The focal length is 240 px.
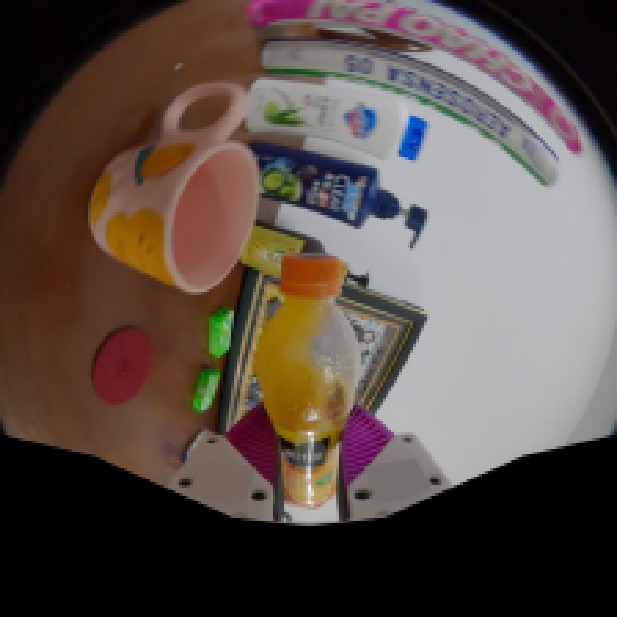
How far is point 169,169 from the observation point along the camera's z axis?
8.6 cm

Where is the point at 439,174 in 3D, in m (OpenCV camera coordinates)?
(0.273, -0.280, 0.396)

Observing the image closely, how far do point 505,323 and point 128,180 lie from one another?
0.70m

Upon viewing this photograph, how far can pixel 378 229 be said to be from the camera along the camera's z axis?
1.496 ft

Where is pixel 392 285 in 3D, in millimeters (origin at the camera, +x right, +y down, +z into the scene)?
(172, -46, 482)

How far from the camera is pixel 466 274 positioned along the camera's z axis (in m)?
0.44

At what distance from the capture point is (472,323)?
1.534ft

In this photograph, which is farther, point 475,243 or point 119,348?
point 475,243

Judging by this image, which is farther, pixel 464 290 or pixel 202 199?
pixel 464 290

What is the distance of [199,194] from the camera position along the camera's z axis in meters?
0.15

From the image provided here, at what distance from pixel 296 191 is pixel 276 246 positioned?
91mm

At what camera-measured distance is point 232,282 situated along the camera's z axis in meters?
0.40

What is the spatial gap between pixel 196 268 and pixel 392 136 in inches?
8.80

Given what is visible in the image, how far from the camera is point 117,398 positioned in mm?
177

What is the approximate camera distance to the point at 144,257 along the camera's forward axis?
102 millimetres

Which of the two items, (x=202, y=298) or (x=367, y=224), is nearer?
(x=202, y=298)

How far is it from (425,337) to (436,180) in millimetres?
348

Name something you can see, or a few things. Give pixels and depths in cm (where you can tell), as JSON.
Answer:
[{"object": "brown table", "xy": [70, 276]}, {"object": "red round lid", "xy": [125, 362], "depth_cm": 18.7}, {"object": "dark pump bottle", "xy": [337, 194], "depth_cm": 24.8}, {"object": "orange cap", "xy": [315, 274]}, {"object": "pink mug", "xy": [174, 207], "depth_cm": 8.5}]
